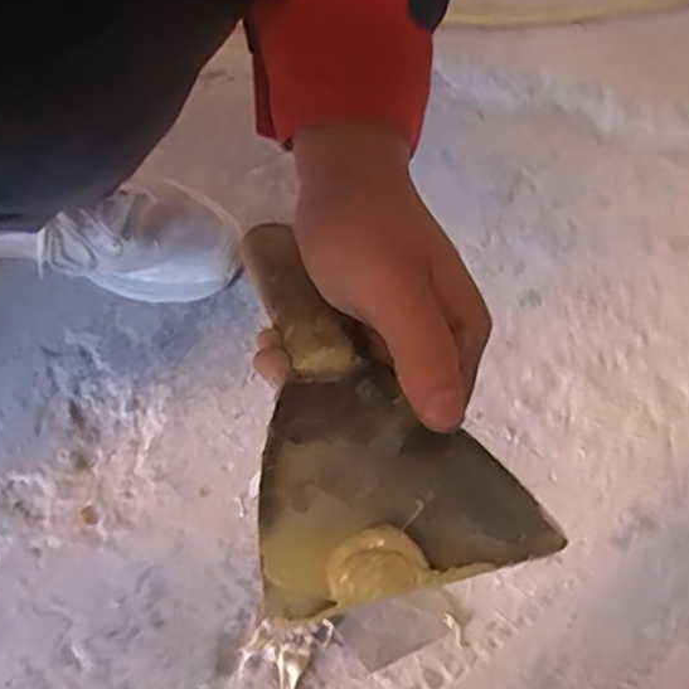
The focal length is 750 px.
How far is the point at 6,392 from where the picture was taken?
0.60 metres

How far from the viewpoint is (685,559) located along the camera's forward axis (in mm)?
550

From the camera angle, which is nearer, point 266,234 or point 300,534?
point 300,534

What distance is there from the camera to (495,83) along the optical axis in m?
0.74

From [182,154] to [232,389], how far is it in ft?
0.86

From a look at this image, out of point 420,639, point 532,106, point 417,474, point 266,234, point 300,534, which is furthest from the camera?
point 532,106

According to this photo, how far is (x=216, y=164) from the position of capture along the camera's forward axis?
731mm

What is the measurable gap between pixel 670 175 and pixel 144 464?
561mm

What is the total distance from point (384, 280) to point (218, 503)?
0.34m

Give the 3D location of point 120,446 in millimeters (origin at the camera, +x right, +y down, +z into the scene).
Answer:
(-175, 79, 585)

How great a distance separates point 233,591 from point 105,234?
29.1 cm

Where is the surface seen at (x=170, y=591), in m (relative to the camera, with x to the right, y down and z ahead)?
(-0.124, 0.175, 0.535)

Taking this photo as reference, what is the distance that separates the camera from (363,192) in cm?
28.4

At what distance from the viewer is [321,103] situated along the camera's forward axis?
313mm

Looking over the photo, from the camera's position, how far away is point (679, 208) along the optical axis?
713mm

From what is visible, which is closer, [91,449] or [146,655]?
[146,655]

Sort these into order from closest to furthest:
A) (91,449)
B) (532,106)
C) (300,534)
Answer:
(300,534)
(91,449)
(532,106)

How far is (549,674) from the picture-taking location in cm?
51.4

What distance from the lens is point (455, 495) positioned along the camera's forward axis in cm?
25.0

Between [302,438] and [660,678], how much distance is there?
390 mm

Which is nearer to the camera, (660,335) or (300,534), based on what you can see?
(300,534)

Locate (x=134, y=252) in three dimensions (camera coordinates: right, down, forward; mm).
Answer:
(-170, -75, 603)

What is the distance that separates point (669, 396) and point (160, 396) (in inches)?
16.38
